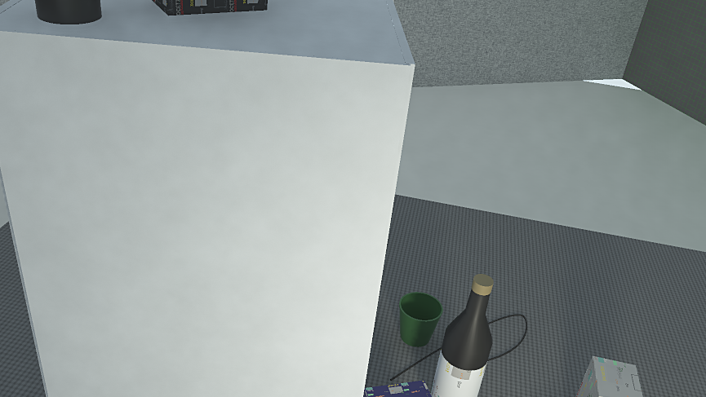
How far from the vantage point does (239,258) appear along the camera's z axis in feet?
2.40

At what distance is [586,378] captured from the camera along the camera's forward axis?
41.19 inches

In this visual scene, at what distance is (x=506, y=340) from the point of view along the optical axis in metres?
1.30

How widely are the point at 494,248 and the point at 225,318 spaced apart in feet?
3.08

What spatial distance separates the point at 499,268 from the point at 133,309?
3.134 ft

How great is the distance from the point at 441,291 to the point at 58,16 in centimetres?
100.1

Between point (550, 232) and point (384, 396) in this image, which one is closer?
point (384, 396)

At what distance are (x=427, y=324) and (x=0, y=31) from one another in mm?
870

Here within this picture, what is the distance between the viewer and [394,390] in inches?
37.75

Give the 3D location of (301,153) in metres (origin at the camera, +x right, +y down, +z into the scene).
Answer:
(-0.053, -0.047, 0.665)

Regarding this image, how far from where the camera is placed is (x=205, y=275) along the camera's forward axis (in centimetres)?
74.4

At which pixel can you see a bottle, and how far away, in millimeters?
(465, 348), 990 millimeters

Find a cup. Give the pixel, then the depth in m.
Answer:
(419, 310), 1.287 m

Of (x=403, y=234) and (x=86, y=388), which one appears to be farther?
(x=403, y=234)

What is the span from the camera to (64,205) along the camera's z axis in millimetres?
688

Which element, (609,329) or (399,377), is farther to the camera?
(609,329)

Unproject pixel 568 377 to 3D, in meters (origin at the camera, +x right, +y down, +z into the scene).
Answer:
(0.411, 0.342, 1.224)

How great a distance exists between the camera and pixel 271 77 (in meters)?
0.62

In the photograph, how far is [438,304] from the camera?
1.25 meters
